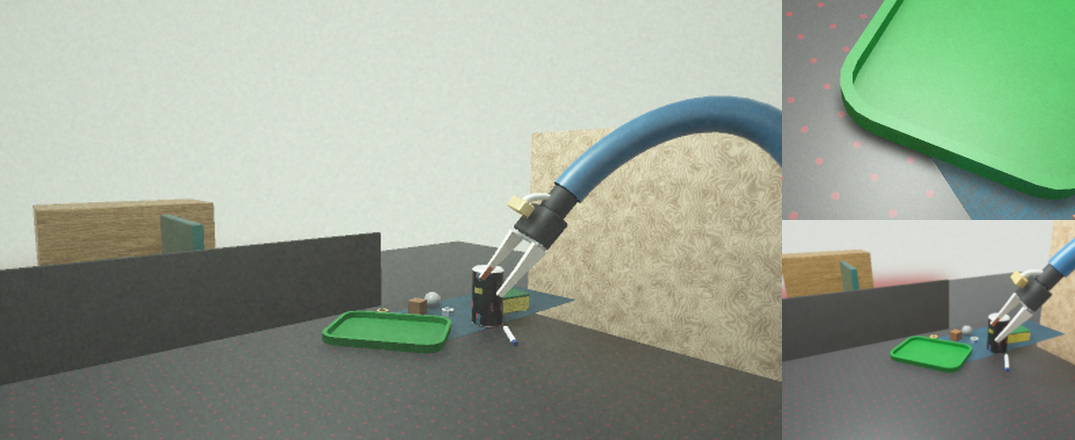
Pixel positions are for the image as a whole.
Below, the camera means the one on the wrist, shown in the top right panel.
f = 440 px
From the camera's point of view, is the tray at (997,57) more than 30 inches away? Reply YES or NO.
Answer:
NO.
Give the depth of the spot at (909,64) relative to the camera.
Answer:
I'd estimate 12.3 inches.
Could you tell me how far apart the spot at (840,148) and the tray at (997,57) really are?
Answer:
About 5.2 inches, straight-line.
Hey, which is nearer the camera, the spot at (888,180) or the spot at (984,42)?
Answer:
The spot at (888,180) is in front.
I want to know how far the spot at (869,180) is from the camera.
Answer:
The depth is 10.5 inches.
